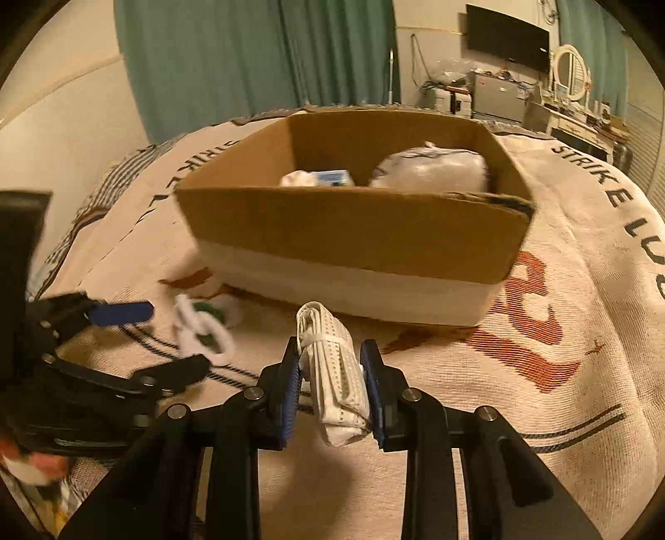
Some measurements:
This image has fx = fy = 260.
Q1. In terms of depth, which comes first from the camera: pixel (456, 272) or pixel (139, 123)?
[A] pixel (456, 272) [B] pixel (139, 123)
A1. [A] pixel (456, 272)

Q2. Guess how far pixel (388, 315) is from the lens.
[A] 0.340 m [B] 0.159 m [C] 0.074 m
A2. [B] 0.159 m

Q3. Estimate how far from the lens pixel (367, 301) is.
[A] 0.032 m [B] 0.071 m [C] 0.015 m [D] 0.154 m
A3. [D] 0.154 m

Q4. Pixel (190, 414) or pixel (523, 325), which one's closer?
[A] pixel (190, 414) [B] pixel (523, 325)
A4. [A] pixel (190, 414)

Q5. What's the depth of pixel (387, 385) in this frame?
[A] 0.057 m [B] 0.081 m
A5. [B] 0.081 m

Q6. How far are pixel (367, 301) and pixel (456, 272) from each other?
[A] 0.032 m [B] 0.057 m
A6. [B] 0.057 m

